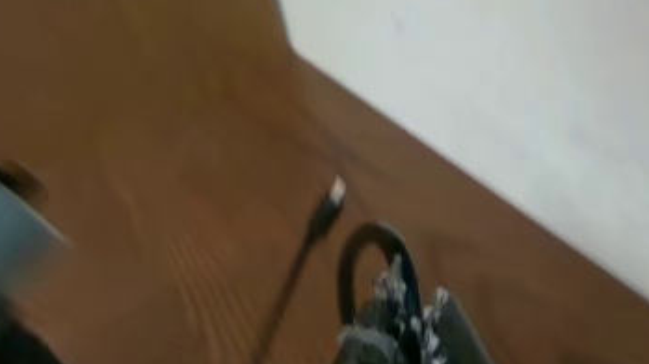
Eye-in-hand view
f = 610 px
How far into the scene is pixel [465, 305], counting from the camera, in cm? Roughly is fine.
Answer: About 59 cm from the camera.
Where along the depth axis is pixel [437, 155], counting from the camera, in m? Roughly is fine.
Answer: I'd say 0.76 m.
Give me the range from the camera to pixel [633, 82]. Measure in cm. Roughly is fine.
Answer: Looks like 43 cm.
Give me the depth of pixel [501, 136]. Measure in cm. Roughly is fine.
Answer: Around 63 cm.
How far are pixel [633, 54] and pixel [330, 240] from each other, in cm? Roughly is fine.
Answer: Around 39 cm, point to point.
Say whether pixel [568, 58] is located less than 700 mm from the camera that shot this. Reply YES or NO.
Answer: YES
